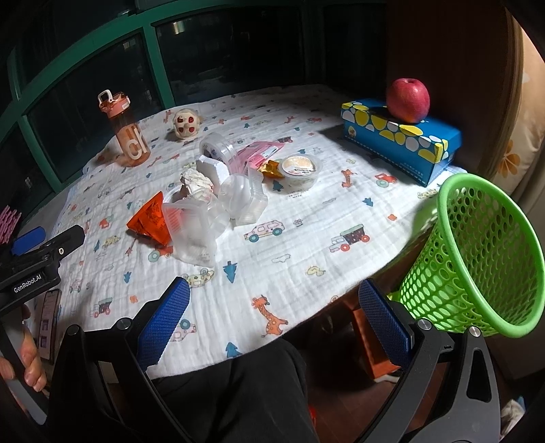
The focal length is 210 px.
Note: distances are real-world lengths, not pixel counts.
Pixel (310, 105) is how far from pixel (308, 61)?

323 millimetres.

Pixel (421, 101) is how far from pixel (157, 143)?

680 millimetres.

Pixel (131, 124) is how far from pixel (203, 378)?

580 millimetres.

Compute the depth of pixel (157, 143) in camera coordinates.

549 millimetres.

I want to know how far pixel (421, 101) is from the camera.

241 millimetres.

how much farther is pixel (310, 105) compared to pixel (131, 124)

187 millimetres.

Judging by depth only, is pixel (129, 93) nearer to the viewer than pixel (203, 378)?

No.

